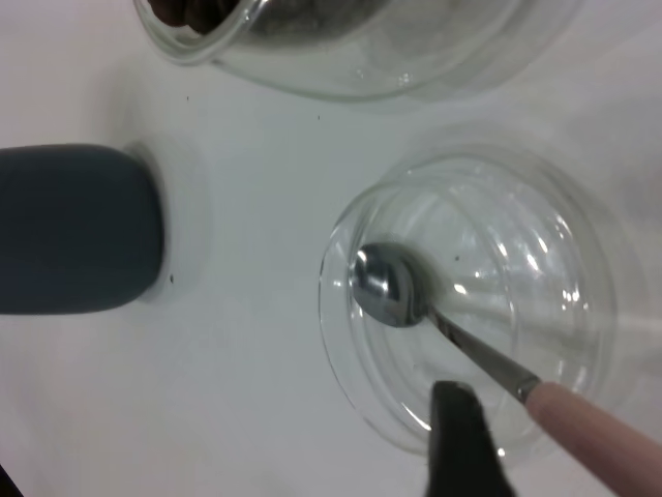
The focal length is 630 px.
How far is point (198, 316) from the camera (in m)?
0.33
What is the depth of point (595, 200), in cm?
15.6
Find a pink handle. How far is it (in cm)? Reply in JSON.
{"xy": [624, 458], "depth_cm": 11.1}
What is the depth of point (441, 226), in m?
0.20
